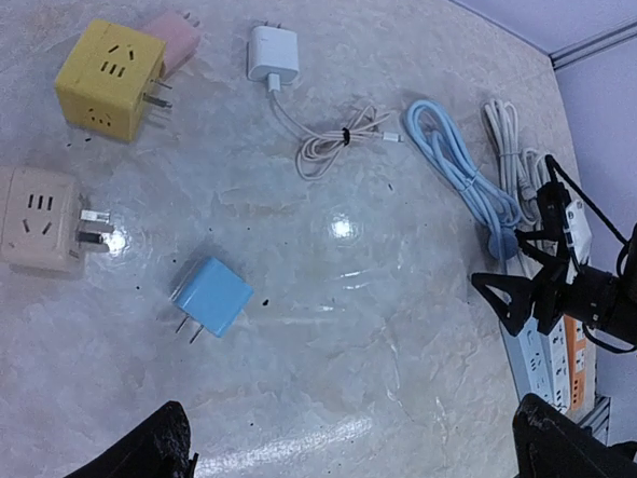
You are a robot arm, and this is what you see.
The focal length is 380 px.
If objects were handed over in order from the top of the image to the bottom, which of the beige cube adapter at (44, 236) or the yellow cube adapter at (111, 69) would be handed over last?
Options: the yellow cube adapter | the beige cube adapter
the beige cube adapter
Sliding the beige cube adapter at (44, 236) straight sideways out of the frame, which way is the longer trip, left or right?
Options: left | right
right
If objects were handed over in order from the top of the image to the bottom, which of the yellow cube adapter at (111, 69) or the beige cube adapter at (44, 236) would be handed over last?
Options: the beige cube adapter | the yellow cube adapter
the beige cube adapter
